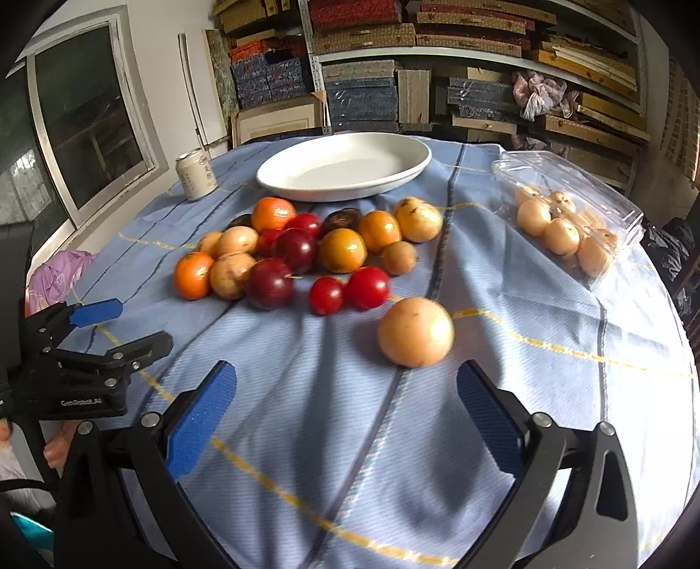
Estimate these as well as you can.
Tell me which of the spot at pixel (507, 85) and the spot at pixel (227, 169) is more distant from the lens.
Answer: the spot at pixel (507, 85)
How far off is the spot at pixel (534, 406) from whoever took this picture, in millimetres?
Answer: approximately 127 millimetres
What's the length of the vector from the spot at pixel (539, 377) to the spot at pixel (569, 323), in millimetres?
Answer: approximately 59 millimetres
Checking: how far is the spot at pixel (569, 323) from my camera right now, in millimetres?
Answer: approximately 155 millimetres
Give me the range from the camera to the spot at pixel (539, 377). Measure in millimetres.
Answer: approximately 138 millimetres
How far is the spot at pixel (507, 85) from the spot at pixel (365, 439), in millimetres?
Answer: approximately 1533 millimetres
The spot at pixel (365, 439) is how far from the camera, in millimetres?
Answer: approximately 133 millimetres
